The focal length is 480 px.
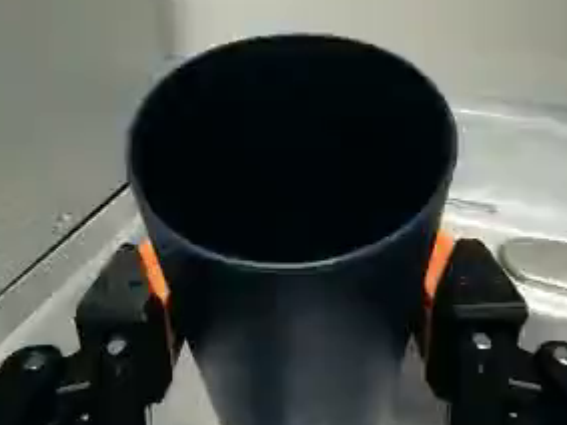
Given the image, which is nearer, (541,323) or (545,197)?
(541,323)

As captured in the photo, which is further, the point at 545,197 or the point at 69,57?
the point at 545,197

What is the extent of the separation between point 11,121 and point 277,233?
0.260 metres

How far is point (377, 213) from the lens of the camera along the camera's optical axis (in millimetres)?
167

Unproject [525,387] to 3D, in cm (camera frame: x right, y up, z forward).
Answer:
(5.9, -4.2, 12.1)

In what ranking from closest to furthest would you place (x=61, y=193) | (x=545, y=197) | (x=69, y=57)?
(x=69, y=57) → (x=61, y=193) → (x=545, y=197)

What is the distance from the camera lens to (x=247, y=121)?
0.159 metres

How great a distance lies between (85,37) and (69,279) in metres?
0.204

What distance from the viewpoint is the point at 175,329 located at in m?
0.161

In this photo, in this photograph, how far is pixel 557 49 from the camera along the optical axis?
39.2 centimetres

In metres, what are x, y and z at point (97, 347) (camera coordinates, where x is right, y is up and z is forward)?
(-0.046, -0.033, 0.127)

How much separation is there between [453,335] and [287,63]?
0.301 ft

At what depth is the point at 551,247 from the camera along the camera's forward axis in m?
0.415

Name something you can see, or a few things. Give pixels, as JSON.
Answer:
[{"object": "dark cup", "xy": [307, 367]}]

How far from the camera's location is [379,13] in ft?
1.413

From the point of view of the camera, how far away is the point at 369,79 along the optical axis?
0.460 ft

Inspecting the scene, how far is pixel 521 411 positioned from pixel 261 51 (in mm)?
119

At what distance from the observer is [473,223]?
0.449m
